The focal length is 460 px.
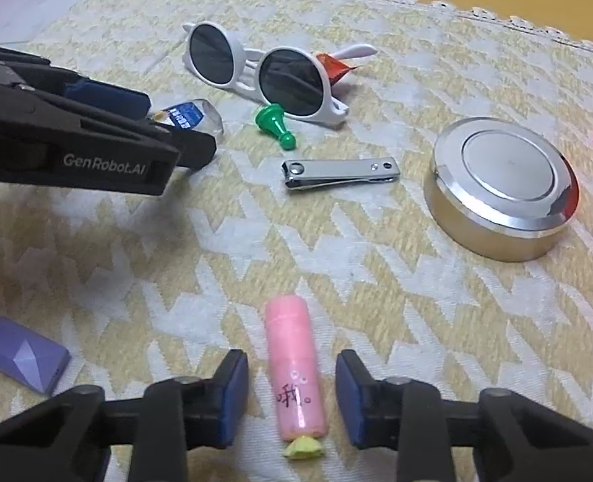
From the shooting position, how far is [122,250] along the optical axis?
205 mm

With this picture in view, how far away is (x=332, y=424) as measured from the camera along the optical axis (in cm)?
15.6

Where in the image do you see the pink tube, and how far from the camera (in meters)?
[294, 379], 0.153 meters

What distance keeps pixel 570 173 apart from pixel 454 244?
7.3cm

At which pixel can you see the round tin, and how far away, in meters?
(505, 187), 0.191 meters

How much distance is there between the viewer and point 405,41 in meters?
0.310

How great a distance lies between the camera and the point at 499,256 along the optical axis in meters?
0.194

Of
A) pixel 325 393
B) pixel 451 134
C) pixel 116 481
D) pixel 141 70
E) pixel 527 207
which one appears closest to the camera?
pixel 116 481

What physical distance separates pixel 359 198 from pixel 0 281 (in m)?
0.185

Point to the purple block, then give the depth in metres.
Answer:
(22,354), 0.157 metres

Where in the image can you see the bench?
(428, 326)

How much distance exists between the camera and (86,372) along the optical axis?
16.9 cm

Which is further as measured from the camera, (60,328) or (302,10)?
(302,10)

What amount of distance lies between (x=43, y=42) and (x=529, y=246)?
0.411 m

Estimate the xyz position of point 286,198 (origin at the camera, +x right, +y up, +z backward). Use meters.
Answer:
(-0.005, 0.020, -0.221)

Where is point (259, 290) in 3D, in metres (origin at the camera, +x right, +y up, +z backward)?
(-0.015, -0.020, -0.192)

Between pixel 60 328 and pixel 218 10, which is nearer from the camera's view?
pixel 60 328

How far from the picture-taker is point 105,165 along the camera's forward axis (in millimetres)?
140

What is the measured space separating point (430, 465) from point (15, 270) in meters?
0.213

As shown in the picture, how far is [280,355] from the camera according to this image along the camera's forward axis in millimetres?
160

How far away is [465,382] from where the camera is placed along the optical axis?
0.538 feet
